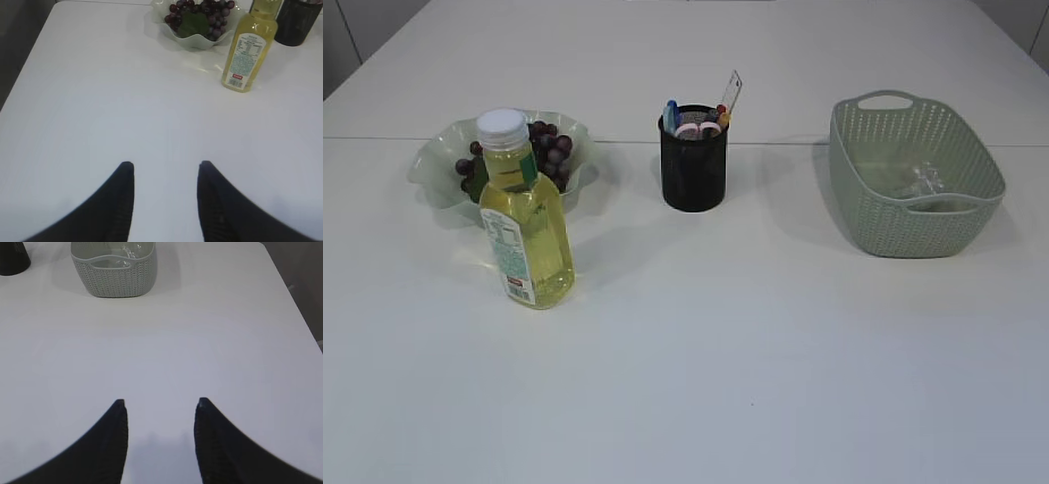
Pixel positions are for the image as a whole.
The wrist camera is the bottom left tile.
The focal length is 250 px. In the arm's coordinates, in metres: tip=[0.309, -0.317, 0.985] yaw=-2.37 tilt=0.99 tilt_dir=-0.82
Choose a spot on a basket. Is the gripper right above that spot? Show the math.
Basket: at (113, 280)
Going straight down, the gripper lands at: (151, 469)
Error right in the image: about -0.070 m
Error up in the image: about 0.314 m
Image right, in the arm's axes = (cos(yaw), sin(yaw)) = (cos(-2.37), sin(-2.37)) = (-0.717, -0.697)
Image up, in the arm's axes = (-sin(yaw), cos(yaw)) = (0.697, -0.717)
Move = error right * image right + error up * image up = -0.070 * (-0.717, -0.697) + 0.314 * (0.697, -0.717) = (0.269, -0.176) m
New position = tip + move = (0.309, -0.317) + (0.269, -0.176) = (0.578, -0.493) m
Distance to move = sqrt(0.269^2 + (-0.176)^2) = 0.321 m
Lined up (within 0.02 m)? 0.321 >= 0.02, so no
